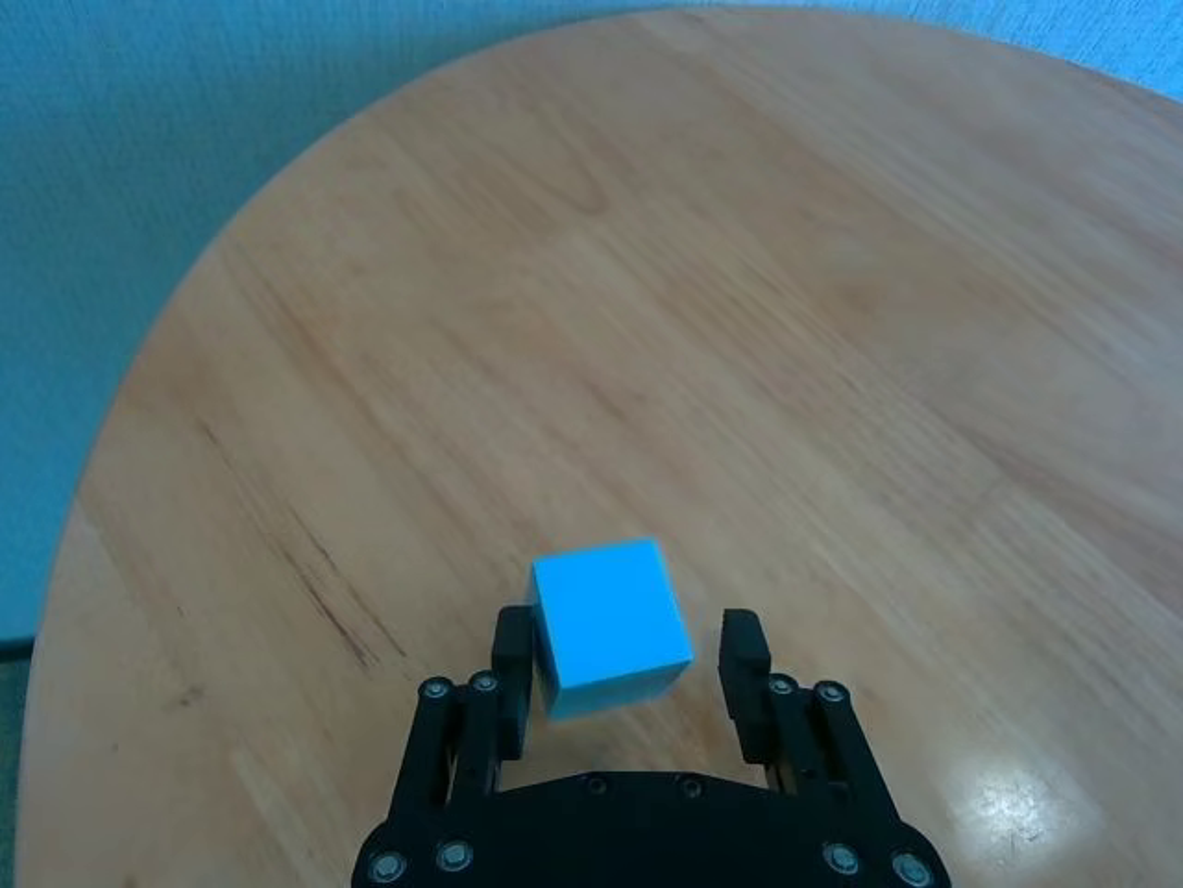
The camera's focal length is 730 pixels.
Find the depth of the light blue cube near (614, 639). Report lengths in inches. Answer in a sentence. Relative to the camera, the light blue cube near (614, 639) sits at a depth of 6.2 inches.
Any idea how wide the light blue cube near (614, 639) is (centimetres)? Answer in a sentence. The physical width of the light blue cube near (614, 639) comes out to 3.1 centimetres.
